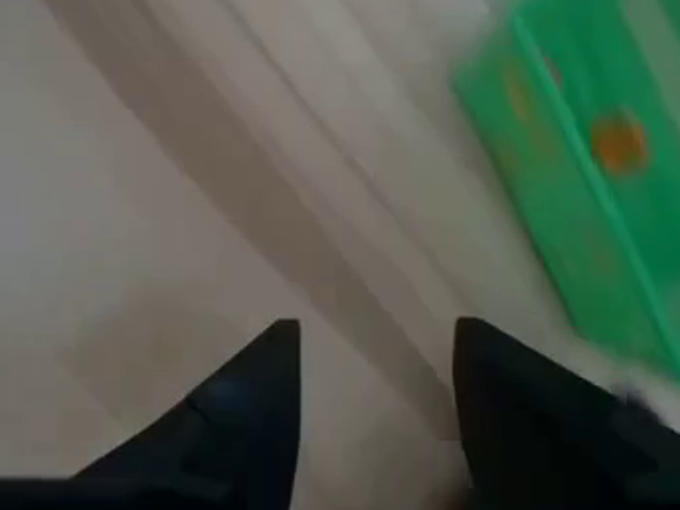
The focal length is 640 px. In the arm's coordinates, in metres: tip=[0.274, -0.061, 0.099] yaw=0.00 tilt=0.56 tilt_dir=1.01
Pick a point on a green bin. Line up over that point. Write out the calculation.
Green bin: at (667, 186)
Spot straight below the gripper: (245, 319)
Offset right in the image ≈ 0.182 m
Offset up in the image ≈ 0.056 m
Image right, in the arm's axes = (cos(yaw), sin(yaw)) = (cos(0.00), sin(0.00)) = (1.000, 0.000)
Image up, in the arm's axes = (-sin(yaw), cos(yaw)) = (0.000, 1.000)
Move = offset right × image right + offset up × image up = 0.182 × (1.000, 0.000) + 0.056 × (0.000, 1.000) = (0.182, 0.056) m
New position = tip + move = (0.274, -0.061) + (0.182, 0.056) = (0.456, -0.005) m
Distance to move = √(0.182² + 0.056²) = 0.190 m
Lined up before the move (within 0.02 m)? 0.190 ≥ 0.02, so no
